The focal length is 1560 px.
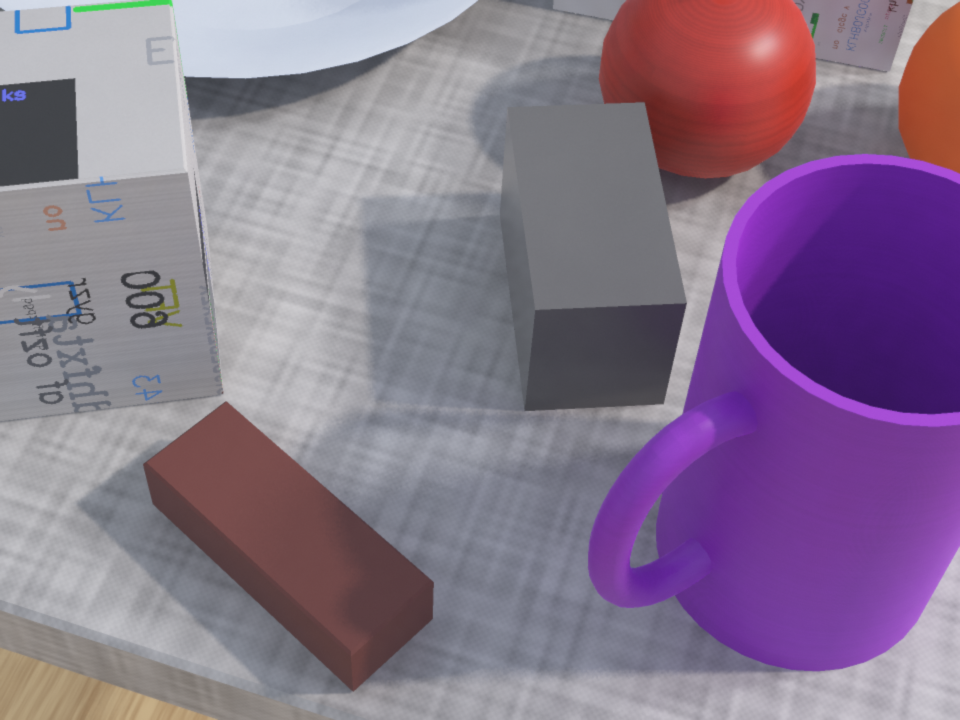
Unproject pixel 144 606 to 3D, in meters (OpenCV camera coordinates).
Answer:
(-0.089, 0.065, 0.413)

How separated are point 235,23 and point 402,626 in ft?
0.803

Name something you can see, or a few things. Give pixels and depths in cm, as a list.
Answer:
- block [290, 544]: 40.1 cm

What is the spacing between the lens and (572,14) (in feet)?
1.837

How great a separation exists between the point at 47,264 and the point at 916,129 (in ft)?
0.866

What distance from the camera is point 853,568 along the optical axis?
0.365 meters

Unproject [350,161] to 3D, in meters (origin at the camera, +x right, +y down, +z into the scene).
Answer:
(-0.043, -0.065, 0.512)

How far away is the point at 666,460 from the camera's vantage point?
0.334m

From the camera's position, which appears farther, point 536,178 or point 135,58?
point 536,178

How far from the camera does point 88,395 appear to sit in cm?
44.3

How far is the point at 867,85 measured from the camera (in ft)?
1.783

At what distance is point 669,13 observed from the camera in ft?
1.549

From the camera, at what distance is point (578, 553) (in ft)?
1.403

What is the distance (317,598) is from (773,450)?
12.3 centimetres

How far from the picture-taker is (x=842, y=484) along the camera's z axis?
339 mm

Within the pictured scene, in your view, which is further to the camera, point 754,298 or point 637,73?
point 637,73

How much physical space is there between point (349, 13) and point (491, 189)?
3.60 inches

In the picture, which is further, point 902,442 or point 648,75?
point 648,75
